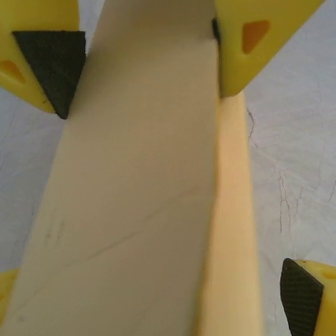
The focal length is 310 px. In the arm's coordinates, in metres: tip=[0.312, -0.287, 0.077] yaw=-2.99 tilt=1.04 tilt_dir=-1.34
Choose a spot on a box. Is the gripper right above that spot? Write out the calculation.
Box: at (139, 207)
Spot straight below the gripper: (176, 277)
Offset right in the image ≈ 0.000 m
Offset up in the image ≈ 0.002 m
Image right, in the arm's axes = (cos(yaw), sin(yaw)) = (cos(-2.99), sin(-2.99)) = (-0.989, -0.151)
Image up, in the arm's axes = (-sin(yaw), cos(yaw)) = (0.151, -0.989)
Move = offset right × image right + offset up × image up = 0.000 × (-0.989, -0.151) + 0.002 × (0.151, -0.989) = (0.000, -0.002) m
New position = tip + move = (0.312, -0.287) + (0.000, -0.002) = (0.312, -0.289) m
Length of the move = √(0.000² + (-0.002)²) = 0.002 m
Lined up (within 0.02 m)? 0.002 < 0.02, so yes
